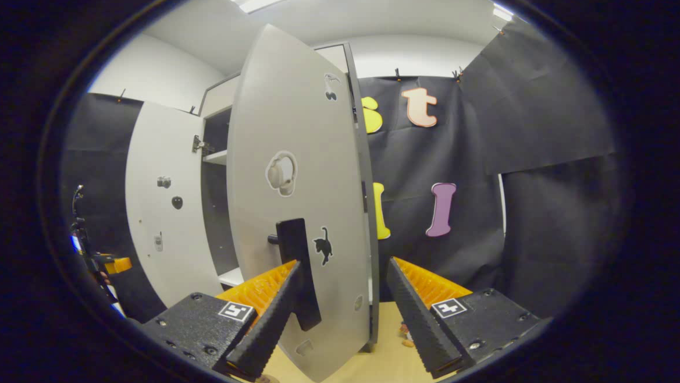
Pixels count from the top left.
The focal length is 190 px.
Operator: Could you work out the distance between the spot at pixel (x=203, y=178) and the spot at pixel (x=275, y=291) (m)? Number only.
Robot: 0.537
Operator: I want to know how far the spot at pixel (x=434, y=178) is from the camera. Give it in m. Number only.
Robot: 0.824
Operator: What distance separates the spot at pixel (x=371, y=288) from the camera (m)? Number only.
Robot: 0.374
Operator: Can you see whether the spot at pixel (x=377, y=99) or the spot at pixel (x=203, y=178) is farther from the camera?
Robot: spot at pixel (x=377, y=99)
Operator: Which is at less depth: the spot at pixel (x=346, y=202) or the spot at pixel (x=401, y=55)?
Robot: spot at pixel (x=346, y=202)
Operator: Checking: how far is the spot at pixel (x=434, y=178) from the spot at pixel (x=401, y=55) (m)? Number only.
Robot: 1.100
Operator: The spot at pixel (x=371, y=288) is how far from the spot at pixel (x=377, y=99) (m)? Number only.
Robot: 0.986
